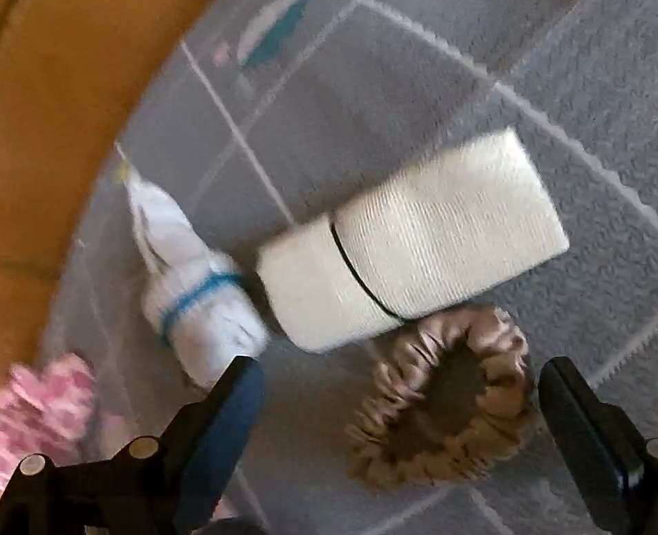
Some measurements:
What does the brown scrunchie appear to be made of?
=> Shiny, satin-like fabric
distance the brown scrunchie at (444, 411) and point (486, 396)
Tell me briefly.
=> About 1.1 inches.
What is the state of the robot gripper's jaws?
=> Open
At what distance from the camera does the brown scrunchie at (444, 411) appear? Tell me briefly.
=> Somewhere near 5.5 inches.
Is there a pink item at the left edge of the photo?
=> Yes, a pink patterned item is visible at the left edge.
